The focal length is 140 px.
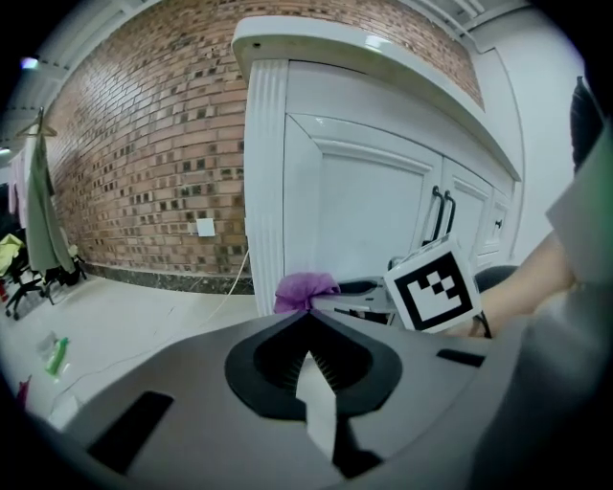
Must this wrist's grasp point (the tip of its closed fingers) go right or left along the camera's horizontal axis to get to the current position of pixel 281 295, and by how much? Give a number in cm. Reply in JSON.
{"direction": "left", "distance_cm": 4.3}

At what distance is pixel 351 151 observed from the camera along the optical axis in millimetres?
172

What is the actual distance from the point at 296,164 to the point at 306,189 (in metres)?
0.034

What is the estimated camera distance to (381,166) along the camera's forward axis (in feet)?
0.613

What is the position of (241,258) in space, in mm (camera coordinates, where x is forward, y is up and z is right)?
(689, -90, -327)

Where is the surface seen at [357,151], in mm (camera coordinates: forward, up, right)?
(173, 122, 70)

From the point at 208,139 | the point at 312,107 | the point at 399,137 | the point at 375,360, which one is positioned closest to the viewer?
the point at 375,360

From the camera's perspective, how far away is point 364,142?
168 mm

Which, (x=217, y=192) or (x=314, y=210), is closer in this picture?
(x=314, y=210)

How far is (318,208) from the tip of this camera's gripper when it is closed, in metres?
0.129

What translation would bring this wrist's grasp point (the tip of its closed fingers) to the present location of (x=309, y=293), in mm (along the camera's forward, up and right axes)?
(84, -20, -4)

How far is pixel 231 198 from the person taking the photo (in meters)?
0.587

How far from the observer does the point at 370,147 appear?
172mm

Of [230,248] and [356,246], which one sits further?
[230,248]

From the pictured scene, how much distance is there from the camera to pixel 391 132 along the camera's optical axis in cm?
16.6

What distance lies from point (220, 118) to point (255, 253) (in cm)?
66.9

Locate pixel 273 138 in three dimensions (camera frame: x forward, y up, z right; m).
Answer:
(0.153, 0.126, -0.041)

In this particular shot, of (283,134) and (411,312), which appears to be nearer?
(411,312)

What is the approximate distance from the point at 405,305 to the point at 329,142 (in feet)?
0.652

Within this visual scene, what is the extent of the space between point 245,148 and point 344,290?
0.243 meters

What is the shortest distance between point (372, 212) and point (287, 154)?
0.484ft

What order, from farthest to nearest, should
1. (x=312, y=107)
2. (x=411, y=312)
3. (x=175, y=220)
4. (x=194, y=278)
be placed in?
(x=194, y=278) → (x=175, y=220) → (x=312, y=107) → (x=411, y=312)

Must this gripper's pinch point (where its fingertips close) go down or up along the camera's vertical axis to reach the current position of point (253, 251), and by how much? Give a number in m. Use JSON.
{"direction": "up", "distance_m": 0.039}

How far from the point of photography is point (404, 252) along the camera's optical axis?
0.798 ft

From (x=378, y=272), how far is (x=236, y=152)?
67.3 centimetres

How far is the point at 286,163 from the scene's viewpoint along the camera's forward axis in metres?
0.166

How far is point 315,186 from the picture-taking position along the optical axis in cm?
18.2
